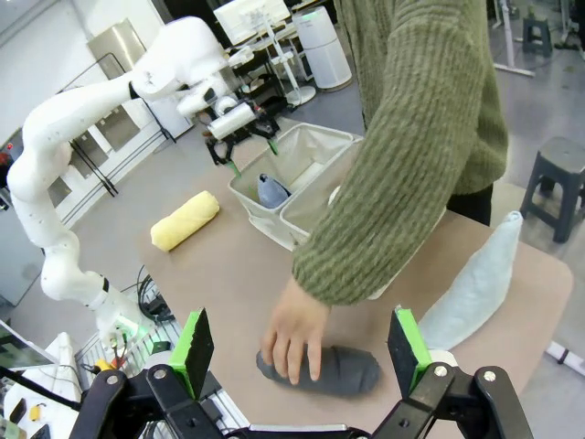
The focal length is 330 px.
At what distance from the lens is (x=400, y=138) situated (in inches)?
12.46

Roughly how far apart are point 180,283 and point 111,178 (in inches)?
154.78

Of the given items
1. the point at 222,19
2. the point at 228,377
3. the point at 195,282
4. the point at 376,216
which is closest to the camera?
the point at 376,216

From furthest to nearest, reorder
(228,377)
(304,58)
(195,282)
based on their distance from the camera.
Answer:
(304,58) → (195,282) → (228,377)

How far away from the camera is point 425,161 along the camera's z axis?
12.46 inches

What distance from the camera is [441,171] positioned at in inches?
12.58

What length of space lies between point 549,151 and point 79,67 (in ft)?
15.636

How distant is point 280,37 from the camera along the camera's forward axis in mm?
3015

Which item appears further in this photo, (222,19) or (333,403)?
(222,19)

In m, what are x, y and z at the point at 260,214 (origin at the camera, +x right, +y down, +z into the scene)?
(-0.073, -0.030, 0.746)

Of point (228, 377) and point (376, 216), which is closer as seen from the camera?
point (376, 216)

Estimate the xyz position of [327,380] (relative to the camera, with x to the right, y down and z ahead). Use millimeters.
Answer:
(54, 237, 478)

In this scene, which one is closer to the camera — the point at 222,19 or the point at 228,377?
the point at 228,377

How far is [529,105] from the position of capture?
204.6 centimetres

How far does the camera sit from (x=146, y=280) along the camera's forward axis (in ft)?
3.639

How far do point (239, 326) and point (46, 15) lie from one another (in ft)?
15.090

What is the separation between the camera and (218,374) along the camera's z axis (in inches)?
24.67

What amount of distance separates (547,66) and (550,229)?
2134 millimetres

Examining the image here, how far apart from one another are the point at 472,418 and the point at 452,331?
0.443 metres

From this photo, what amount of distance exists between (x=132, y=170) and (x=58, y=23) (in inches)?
92.63

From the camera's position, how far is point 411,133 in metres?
0.313

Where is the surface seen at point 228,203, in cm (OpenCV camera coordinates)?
(-20.2, -7.5, 101.4)

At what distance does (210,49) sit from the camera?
528mm
